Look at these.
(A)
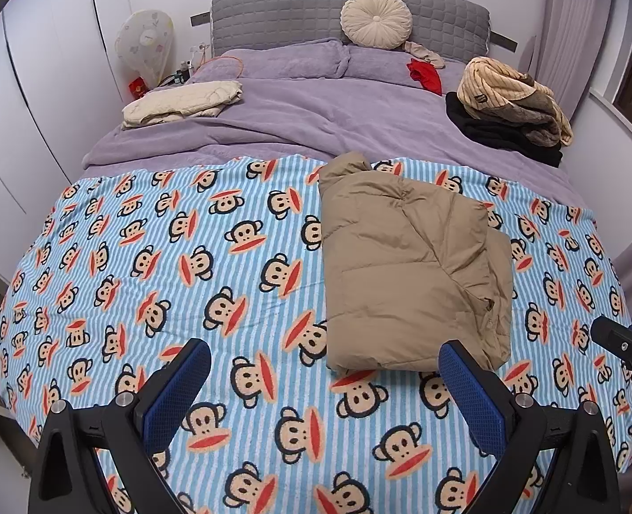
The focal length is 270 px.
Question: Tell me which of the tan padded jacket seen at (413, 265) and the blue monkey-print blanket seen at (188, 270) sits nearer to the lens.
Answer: The tan padded jacket.

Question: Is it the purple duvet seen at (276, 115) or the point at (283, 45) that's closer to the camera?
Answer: The purple duvet seen at (276, 115).

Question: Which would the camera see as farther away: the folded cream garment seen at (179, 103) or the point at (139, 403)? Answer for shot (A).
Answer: The folded cream garment seen at (179, 103).

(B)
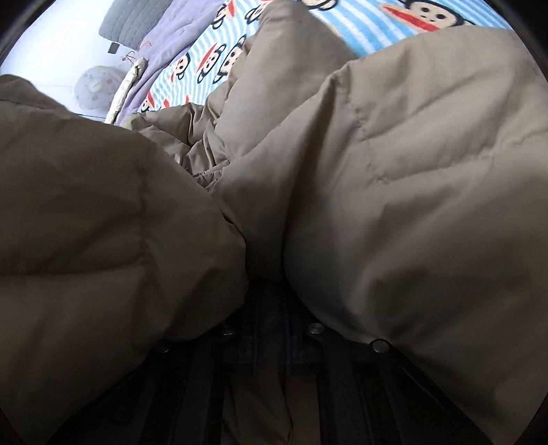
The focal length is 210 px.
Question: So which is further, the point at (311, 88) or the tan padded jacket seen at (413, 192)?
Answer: The point at (311, 88).

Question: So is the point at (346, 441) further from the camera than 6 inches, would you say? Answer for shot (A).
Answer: Yes.

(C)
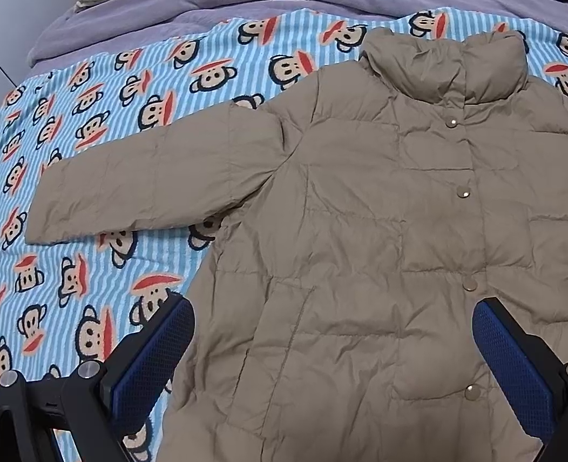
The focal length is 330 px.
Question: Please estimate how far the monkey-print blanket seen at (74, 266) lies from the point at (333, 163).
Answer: About 15.0 inches.

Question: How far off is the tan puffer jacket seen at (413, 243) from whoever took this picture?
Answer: About 12.0 inches.

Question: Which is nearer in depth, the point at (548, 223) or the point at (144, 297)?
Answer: The point at (548, 223).

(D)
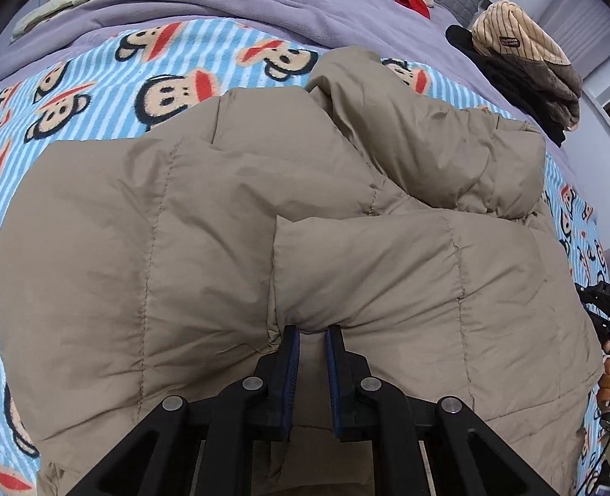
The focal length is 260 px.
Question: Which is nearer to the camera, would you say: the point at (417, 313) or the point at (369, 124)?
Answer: The point at (417, 313).

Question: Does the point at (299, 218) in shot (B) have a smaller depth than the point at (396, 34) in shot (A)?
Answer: Yes.

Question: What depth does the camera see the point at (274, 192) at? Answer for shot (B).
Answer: About 3.4 inches.

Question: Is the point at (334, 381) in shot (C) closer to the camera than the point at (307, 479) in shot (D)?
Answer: No.

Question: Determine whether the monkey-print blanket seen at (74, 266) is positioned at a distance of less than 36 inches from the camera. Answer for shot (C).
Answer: Yes.

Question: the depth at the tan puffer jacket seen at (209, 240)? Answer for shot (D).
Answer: About 3.5 inches.

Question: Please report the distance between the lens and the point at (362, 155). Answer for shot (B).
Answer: About 2.7 inches.

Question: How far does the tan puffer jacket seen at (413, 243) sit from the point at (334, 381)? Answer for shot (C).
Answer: About 5.9 inches.

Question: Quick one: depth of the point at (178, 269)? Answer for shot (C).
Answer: About 15.1 inches.

